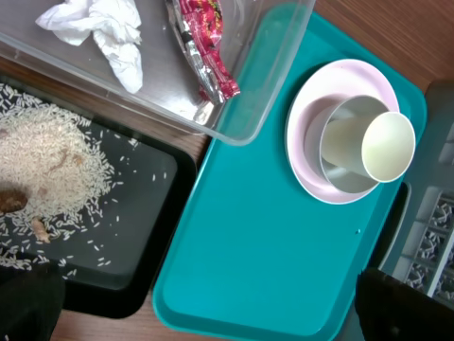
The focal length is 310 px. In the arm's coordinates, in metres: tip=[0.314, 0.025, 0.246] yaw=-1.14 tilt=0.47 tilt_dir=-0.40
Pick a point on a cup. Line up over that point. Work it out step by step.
Cup: pixel (368, 138)
Going straight down, the gripper lands at: (126, 170)
Gap right in the image ≈ 0.235 m
Gap up in the image ≈ 0.036 m
Image right, in the arm's axes = (cos(yaw), sin(yaw)) = (cos(-1.14), sin(-1.14)) = (0.418, -0.909)
Image up, in the arm's axes = (-sin(yaw), cos(yaw)) = (0.909, 0.418)
Move = gap right * image right + gap up * image up = 0.235 * (0.418, -0.909) + 0.036 * (0.909, 0.418) = (0.131, -0.199) m
Target = tip + move = (0.314, 0.025) + (0.131, -0.199) = (0.445, -0.174) m
Distance to move = sqrt(0.131^2 + (-0.199)^2) = 0.238 m
Lined up already (within 0.02 m)? 0.238 >= 0.02, so no
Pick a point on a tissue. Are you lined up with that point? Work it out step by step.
Tissue: pixel (108, 18)
Going straight down, the gripper lands at: (126, 170)
Gap right in the image ≈ -0.017 m
Gap up in the image ≈ 0.133 m
Image right, in the arm's axes = (cos(yaw), sin(yaw)) = (cos(-1.14), sin(-1.14)) = (0.418, -0.909)
Image up, in the arm's axes = (-sin(yaw), cos(yaw)) = (0.909, 0.418)
Move = gap right * image right + gap up * image up = -0.017 * (0.418, -0.909) + 0.133 * (0.909, 0.418) = (0.114, 0.071) m
Target = tip + move = (0.314, 0.025) + (0.114, 0.071) = (0.428, 0.096) m
Distance to move = sqrt(0.114^2 + 0.071^2) = 0.134 m
Lined up (within 0.02 m)? 0.134 >= 0.02, so no
